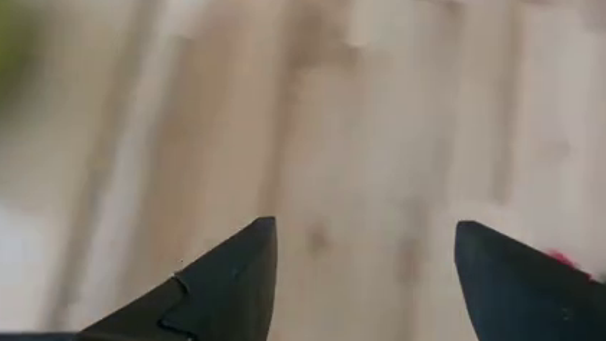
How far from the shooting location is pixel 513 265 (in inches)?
3.12

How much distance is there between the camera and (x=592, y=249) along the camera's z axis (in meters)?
0.29

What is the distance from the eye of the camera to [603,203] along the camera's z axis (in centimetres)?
29.5

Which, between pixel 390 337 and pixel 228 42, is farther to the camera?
pixel 228 42

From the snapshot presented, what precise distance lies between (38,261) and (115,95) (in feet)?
0.48

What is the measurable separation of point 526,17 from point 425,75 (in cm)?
8.7

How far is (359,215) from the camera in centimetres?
33.2

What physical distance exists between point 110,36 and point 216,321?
16.40 inches

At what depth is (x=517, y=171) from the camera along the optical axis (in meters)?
0.31

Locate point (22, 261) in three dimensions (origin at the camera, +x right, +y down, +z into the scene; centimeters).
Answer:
(-22.6, 7.3, 38.6)

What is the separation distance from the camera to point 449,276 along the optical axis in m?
0.31

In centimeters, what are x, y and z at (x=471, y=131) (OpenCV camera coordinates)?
(12.1, -2.8, 32.8)

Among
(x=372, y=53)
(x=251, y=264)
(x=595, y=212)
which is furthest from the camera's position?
(x=372, y=53)

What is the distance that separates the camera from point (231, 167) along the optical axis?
364 mm

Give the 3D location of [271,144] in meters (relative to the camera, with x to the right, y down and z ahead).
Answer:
(-0.024, -0.020, 0.361)

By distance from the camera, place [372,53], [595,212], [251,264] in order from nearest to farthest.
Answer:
[251,264]
[595,212]
[372,53]

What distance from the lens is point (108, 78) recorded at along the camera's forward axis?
41.2cm

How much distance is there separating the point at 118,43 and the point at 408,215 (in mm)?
293

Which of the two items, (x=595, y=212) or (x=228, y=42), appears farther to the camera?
(x=228, y=42)

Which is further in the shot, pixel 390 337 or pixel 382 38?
pixel 382 38

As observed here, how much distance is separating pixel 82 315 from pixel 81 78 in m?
0.20

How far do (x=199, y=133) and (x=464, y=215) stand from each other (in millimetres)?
212

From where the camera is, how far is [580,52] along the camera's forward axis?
323mm
